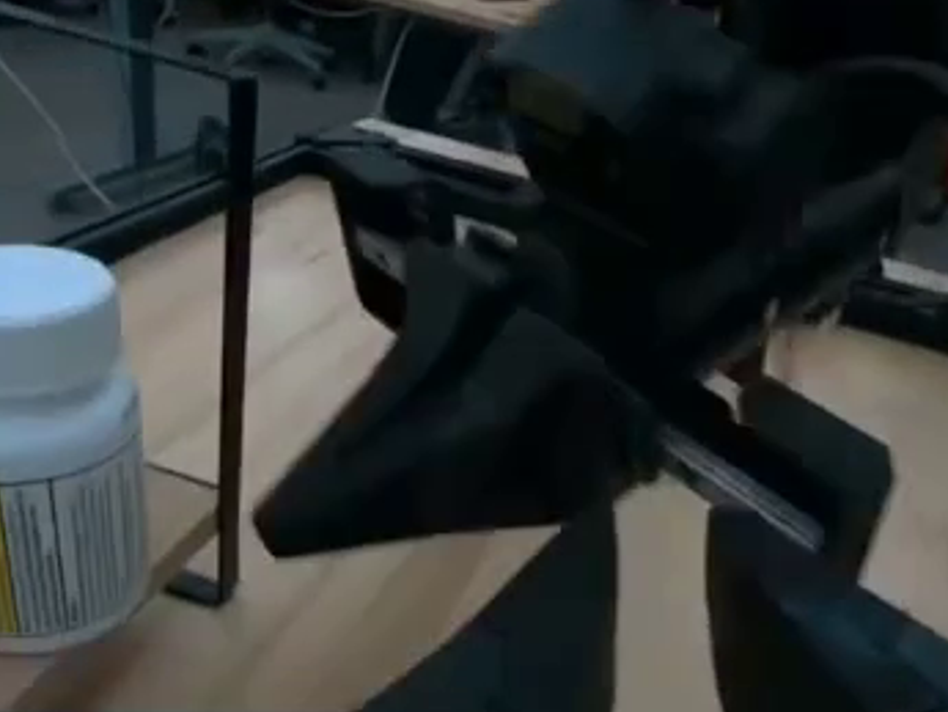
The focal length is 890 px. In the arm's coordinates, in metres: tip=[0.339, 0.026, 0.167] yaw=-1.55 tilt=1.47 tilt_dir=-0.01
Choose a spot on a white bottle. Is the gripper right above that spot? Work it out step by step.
White bottle: at (17, 413)
Where the gripper would land: below the image
Error right in the image ≈ -0.130 m
Error up in the image ≈ 0.087 m
Image right, in the arm's axes = (cos(yaw), sin(yaw)) = (cos(-1.55), sin(-1.55)) = (0.021, -1.000)
Image up, in the arm's axes = (-sin(yaw), cos(yaw)) = (1.000, 0.021)
Move = error right × image right + error up × image up = -0.130 × (0.021, -1.000) + 0.087 × (1.000, 0.021) = (0.084, 0.132) m
Goal = tip + move = (0.339, 0.026) + (0.084, 0.132) = (0.423, 0.158) m
Length of the move = √(0.084² + 0.132²) = 0.156 m
Lined up (within 0.02 m)? 0.156 ≥ 0.02, so no
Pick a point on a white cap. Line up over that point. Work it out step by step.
White cap: at (6, 309)
Where the gripper would land: below the image
Error right in the image ≈ -0.131 m
Error up in the image ≈ 0.088 m
Image right, in the arm's axes = (cos(yaw), sin(yaw)) = (cos(-1.55), sin(-1.55)) = (0.021, -1.000)
Image up, in the arm's axes = (-sin(yaw), cos(yaw)) = (1.000, 0.021)
Move = error right × image right + error up × image up = -0.131 × (0.021, -1.000) + 0.088 × (1.000, 0.021) = (0.085, 0.133) m
Goal = tip + move = (0.339, 0.026) + (0.085, 0.133) = (0.424, 0.159) m
Length of the move = √(0.085² + 0.133²) = 0.158 m
Lined up before the move (within 0.02 m)? 0.158 ≥ 0.02, so no
